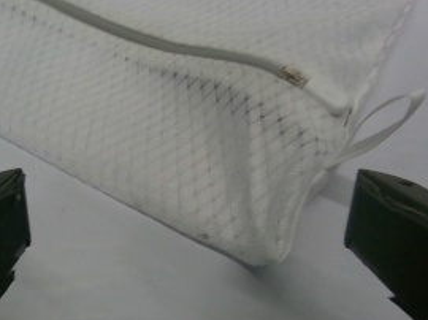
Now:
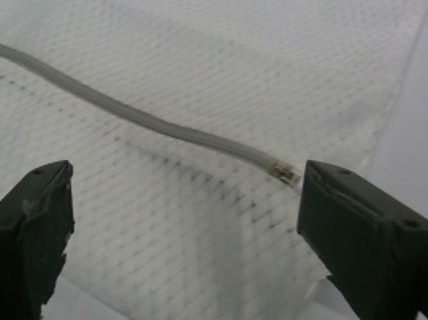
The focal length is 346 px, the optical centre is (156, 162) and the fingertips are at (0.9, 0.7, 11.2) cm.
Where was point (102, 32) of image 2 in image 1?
out of view
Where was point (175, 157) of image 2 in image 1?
[184, 70]
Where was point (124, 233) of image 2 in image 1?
[134, 136]
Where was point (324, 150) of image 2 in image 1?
[333, 60]
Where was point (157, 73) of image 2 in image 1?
[166, 4]
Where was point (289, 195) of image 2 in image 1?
[297, 95]
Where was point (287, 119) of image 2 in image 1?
[295, 33]
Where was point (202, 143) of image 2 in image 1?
[210, 56]
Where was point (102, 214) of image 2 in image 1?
[113, 120]
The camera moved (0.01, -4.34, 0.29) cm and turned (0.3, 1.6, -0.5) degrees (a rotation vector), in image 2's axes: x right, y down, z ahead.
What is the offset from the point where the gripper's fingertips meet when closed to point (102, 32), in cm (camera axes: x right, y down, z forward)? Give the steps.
In image 1: out of view, so can't triangulate
Depth ≈ 22.8 cm
Right of the camera = (x − centre x) × depth ÷ focal length = (102 − 156) × 22.8 ÷ 346 = -3.6 cm
Down from the camera = (y − centre y) × depth ÷ focal length = (32 − 162) × 22.8 ÷ 346 = -8.6 cm
From the fingertips = (right, down, depth) − fingertips = (-3.6, -8.6, 22.8) − (0.9, 0.7, 11.2) = (-4.5, -9.3, 11.6) cm
Between the fingers? no
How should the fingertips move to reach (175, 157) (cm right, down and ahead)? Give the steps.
In image 1: (184, 70)
Lens distortion: small
Corrected for the turn = (184, 70) rotated by (-0.3, -1.6, 0.5) degrees = (175, 72)
Shift in y = 72 − 157 = -85 px
Pixels from centre = 72 − 162 = -90 px
Depth = (focal length × move down − pixels from centre × move ahead) ÷ shift = (346 × (-4.34) − (-90) × 0.29) ÷ (-85) = (-1501.64 − (-26.1)) ÷ (-85) = -1475.54 ÷ (-85) = 17.4 cm
Right of the camera = (x − centre x) × depth ÷ focal length = (175 − 156) × 17.4 ÷ 346 = 1.0 cm
Down from the camera = (y − centre y) × depth ÷ focal length = (157 − 162) × 17.4 ÷ 346 = -0.3 cm
From the fingertips = (right, down, depth) − fingertips = (1.0, -0.3, 17.4) − (0.9, 0.7, 11.2) = (0.1, -1.0, 6.2) cm
Between the fingers? no
